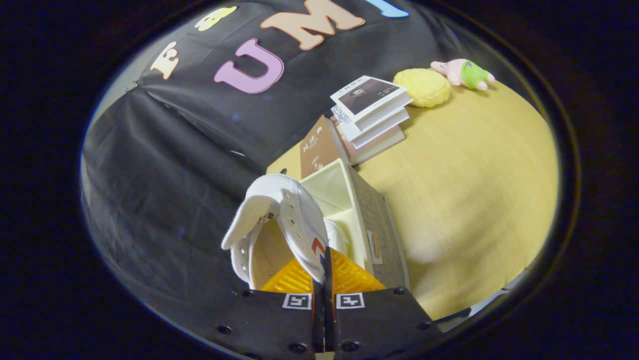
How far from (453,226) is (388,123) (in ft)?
0.970

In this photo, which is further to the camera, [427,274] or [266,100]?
[266,100]

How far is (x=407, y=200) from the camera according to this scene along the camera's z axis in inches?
11.40

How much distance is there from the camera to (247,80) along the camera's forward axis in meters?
0.577

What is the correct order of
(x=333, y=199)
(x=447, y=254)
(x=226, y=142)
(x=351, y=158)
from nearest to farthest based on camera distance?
1. (x=447, y=254)
2. (x=333, y=199)
3. (x=351, y=158)
4. (x=226, y=142)

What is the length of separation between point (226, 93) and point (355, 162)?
77.6cm

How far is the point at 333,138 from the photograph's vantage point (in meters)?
0.416

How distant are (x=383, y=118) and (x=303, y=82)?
21.60 inches

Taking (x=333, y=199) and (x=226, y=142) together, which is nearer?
(x=333, y=199)

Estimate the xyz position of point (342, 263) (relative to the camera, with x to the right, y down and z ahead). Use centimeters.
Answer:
(1.4, 6.7, 11.1)

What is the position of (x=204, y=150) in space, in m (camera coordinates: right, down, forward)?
(-0.635, -0.221, 0.681)

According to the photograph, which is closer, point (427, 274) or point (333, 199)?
point (427, 274)

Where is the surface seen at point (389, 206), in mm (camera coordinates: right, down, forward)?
(131, 45, 306)

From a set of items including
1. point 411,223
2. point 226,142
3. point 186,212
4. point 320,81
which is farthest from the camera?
point 226,142

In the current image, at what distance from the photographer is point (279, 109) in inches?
29.15

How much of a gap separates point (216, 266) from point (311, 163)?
66.0 centimetres

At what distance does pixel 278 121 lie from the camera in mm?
791

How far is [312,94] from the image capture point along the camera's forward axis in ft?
2.283

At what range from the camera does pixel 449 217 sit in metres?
0.215

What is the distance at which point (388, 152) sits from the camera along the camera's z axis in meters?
0.382

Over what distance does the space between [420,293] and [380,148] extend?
378 mm

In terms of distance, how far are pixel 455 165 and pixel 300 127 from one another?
777mm

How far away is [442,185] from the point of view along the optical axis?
25.2 cm
